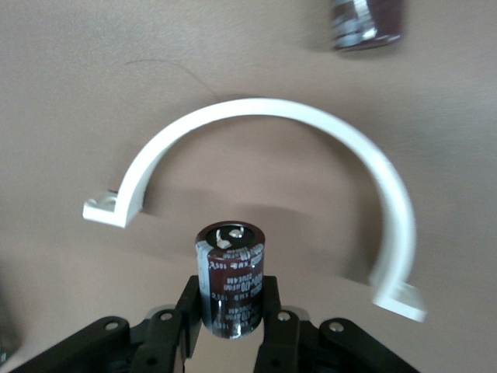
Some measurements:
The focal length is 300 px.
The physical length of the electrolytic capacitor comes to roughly 5.2 cm.
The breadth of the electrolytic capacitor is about 2.8 cm.
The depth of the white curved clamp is 13.9 cm.
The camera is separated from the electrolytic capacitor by 12.4 cm.
